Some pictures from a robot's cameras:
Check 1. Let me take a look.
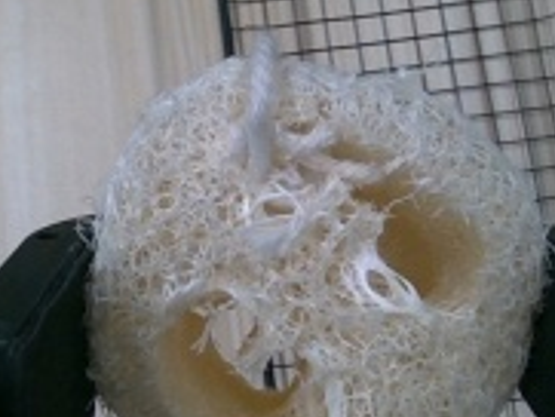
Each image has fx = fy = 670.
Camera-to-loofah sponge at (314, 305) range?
approx. 7.2 cm
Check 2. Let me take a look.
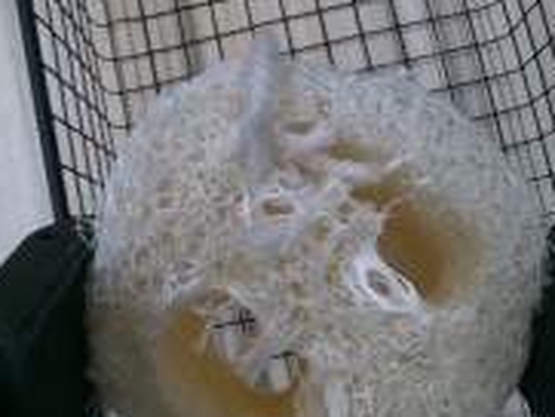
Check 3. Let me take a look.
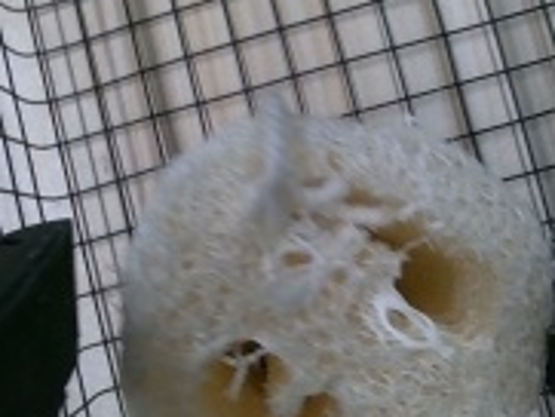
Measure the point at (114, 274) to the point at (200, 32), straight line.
approx. 6.8 cm
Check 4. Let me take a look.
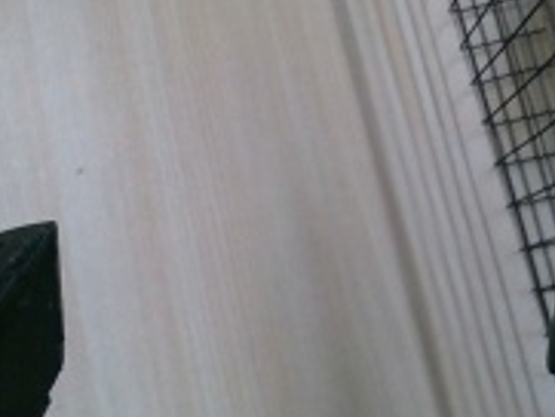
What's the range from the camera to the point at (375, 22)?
approx. 22.0 cm
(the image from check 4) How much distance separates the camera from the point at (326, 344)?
approx. 20.2 cm
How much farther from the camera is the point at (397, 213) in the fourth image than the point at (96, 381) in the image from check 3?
3.6 cm
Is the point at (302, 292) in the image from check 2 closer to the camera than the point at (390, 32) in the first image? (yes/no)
yes
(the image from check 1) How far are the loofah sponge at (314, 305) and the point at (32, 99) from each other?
approx. 24.7 cm
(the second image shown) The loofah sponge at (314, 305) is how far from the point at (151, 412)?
approx. 2.3 cm
